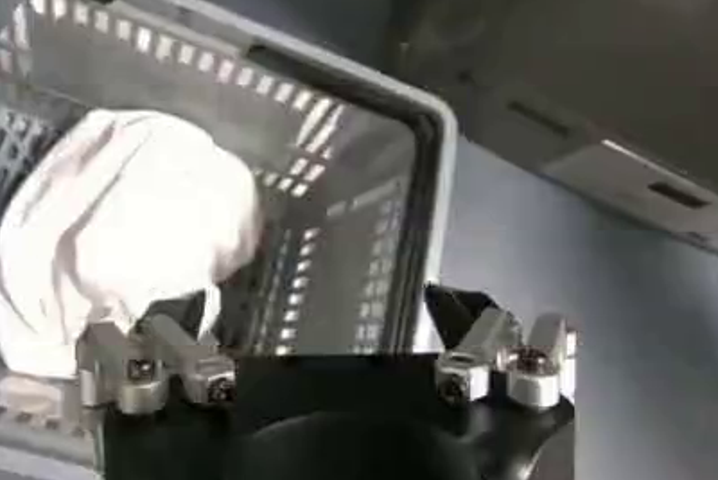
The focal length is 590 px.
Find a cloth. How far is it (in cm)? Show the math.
Position in the image: (124, 223)
Edges: (43, 377), (193, 125)
Size in pixels = sqrt((193 - 43)^2 + (377 - 125)^2) = 293 px
Real size ≈ 26.3 cm
Depth = focal length * real size / size in pixels = 590 * 26.3 / 293 = 53.0 cm
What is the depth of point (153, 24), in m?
0.47
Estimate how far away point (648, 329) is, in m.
0.77
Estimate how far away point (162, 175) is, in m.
0.55
